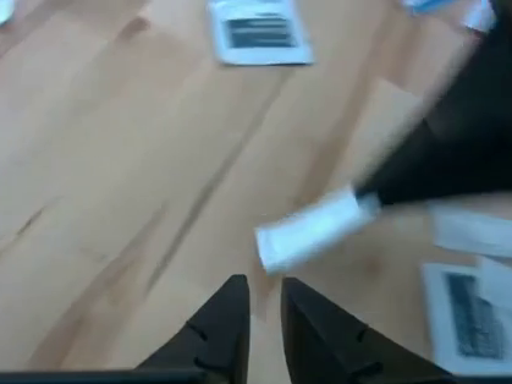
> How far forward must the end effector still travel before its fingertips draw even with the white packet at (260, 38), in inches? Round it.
6 in
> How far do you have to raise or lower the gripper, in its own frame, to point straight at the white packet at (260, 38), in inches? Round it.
up 3 in
